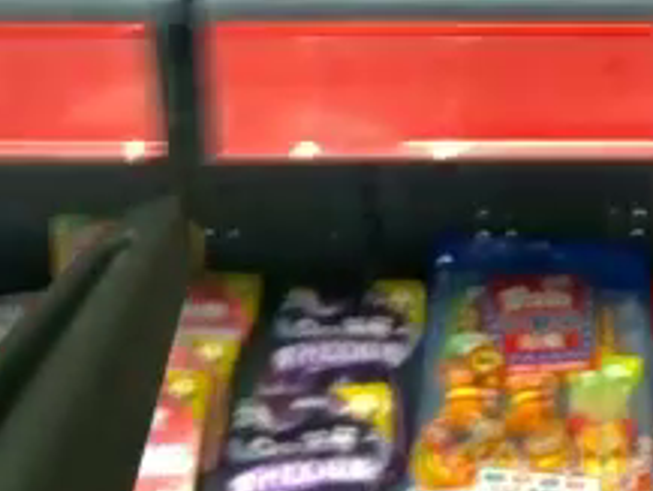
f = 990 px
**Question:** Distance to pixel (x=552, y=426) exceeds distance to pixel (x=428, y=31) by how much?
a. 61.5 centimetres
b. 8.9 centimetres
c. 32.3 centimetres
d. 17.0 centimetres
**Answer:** c

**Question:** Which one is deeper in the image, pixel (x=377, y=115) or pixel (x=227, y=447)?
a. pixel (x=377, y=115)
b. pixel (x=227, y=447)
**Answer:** b

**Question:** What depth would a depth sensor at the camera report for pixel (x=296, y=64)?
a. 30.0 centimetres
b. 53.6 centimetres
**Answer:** a

